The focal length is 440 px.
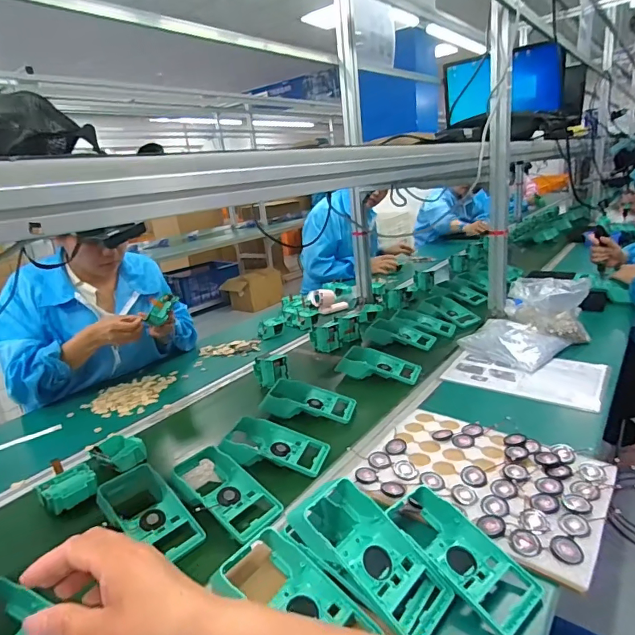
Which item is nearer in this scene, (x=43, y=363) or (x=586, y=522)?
(x=586, y=522)

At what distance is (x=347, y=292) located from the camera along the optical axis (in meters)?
1.768

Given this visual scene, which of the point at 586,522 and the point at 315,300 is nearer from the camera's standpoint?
the point at 586,522

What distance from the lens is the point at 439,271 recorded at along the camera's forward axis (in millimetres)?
2196

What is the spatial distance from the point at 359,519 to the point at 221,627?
0.302 m

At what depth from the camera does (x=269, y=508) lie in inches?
26.35

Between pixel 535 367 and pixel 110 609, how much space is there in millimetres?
979

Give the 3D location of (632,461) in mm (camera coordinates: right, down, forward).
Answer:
(1222, 560, 1722)

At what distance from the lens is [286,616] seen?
0.968ft

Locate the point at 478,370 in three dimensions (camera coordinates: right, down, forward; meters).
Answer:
(0.380, 0.125, 1.047)

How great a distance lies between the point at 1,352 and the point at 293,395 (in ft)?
2.462

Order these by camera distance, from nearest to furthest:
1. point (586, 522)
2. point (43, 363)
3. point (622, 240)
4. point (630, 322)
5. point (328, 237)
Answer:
1. point (586, 522)
2. point (43, 363)
3. point (630, 322)
4. point (328, 237)
5. point (622, 240)

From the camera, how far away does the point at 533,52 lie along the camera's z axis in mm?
1881

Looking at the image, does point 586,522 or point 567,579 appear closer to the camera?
point 567,579

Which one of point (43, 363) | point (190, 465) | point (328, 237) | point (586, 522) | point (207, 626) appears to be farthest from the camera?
point (328, 237)

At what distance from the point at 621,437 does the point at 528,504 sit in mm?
1206

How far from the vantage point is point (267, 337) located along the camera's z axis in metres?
1.410

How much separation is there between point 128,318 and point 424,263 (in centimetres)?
167.3

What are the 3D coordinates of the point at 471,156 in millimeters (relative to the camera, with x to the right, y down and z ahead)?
(400, -418, 1151)

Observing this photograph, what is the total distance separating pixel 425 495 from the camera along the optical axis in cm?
59.1

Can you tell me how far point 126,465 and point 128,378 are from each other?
1.708ft

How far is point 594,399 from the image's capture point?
34.40 inches

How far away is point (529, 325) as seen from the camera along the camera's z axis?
1.124 metres
